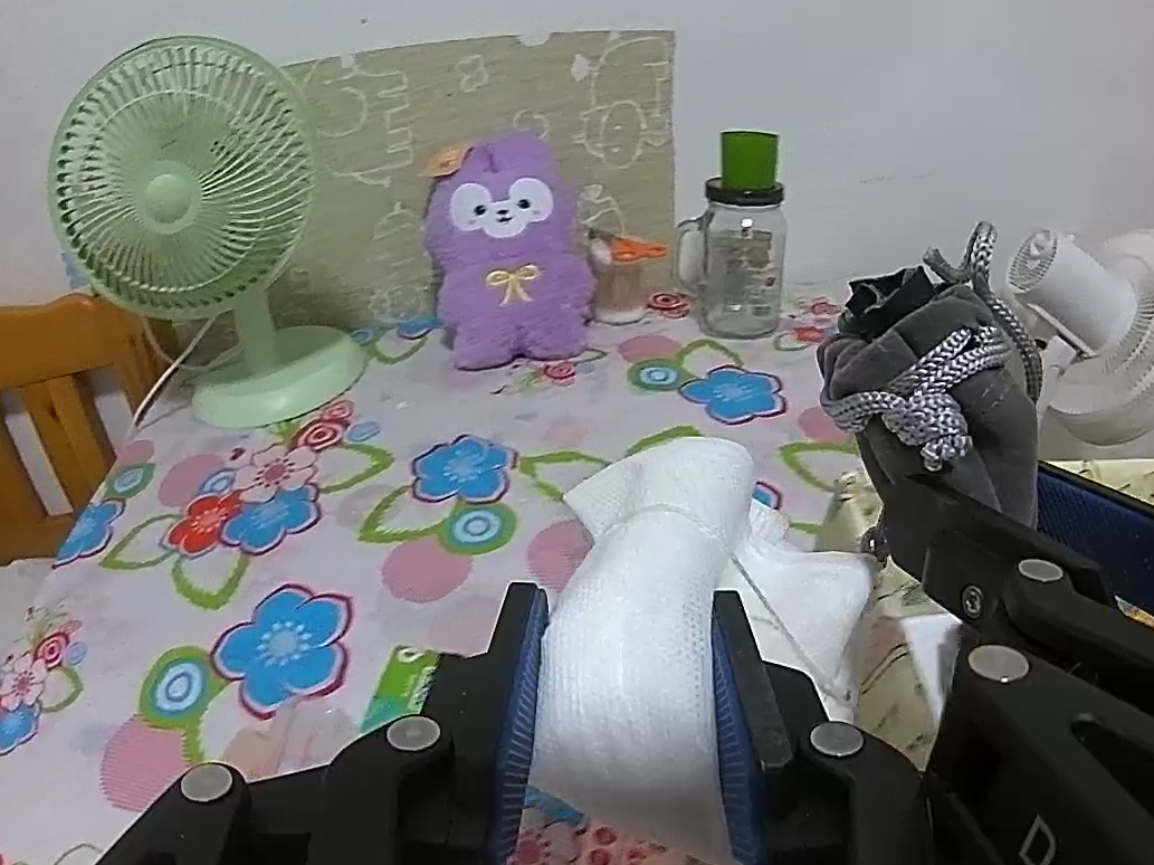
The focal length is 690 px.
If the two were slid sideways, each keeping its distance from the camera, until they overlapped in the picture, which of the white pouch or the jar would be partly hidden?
the jar
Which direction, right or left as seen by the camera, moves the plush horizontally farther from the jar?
left
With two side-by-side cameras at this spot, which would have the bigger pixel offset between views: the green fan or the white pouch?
the white pouch
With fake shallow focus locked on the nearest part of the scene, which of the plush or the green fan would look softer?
the plush
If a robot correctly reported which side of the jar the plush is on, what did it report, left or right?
left
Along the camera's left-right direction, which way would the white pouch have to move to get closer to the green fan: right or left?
left
